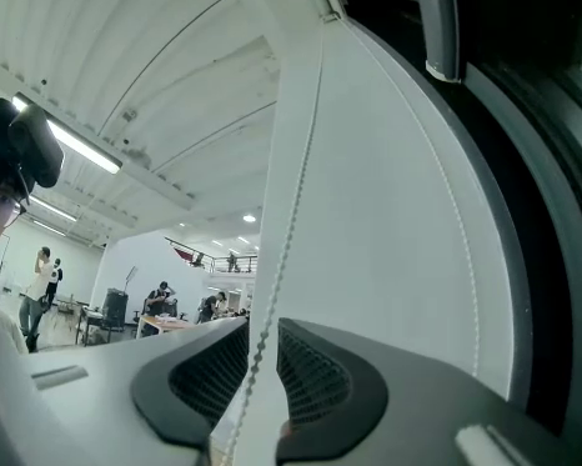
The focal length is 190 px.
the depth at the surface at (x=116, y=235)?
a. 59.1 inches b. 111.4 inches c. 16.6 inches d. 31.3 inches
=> b
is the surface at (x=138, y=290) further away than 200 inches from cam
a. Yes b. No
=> b
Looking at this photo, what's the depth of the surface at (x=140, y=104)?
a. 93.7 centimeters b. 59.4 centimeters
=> a
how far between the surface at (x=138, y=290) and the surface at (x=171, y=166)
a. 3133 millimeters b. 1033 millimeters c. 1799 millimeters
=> a
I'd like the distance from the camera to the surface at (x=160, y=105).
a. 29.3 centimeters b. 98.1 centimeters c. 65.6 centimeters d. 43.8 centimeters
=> b
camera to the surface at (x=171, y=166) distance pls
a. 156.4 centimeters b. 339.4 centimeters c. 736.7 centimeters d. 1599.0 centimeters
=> a
